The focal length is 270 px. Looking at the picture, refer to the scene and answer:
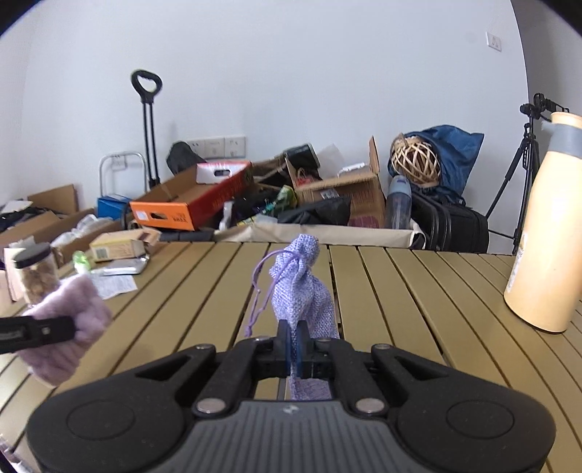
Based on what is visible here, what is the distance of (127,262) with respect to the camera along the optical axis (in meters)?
0.46

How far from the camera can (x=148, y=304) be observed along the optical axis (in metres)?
0.35

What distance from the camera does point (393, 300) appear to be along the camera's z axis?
1.193 feet

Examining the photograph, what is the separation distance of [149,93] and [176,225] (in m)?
0.56

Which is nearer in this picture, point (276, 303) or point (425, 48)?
point (276, 303)

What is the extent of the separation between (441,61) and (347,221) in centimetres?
93.1

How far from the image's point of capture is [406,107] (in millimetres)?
888

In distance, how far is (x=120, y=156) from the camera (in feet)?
3.37

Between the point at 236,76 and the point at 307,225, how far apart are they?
30.57 inches

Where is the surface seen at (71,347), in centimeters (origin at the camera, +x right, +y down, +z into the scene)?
(-17.5, 6.8, 15.2)

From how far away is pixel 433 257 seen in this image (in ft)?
1.65

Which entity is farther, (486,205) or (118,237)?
(486,205)

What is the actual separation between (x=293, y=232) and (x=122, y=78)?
1175 millimetres

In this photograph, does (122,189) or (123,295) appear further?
(122,189)

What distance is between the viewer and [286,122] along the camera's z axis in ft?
3.15

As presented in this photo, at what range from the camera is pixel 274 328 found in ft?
1.02

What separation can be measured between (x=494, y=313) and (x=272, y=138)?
96.3cm

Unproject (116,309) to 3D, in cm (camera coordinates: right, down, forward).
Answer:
(-25.6, 6.9, 32.8)

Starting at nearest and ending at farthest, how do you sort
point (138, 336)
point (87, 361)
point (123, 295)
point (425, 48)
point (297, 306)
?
point (297, 306) < point (87, 361) < point (138, 336) < point (123, 295) < point (425, 48)

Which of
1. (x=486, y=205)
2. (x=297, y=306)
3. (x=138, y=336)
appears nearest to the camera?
(x=297, y=306)

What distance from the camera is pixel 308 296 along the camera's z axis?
15.7cm

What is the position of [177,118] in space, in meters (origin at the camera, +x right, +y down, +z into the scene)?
(-0.493, -0.613, 0.966)

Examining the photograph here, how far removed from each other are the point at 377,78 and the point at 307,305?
1.08 m
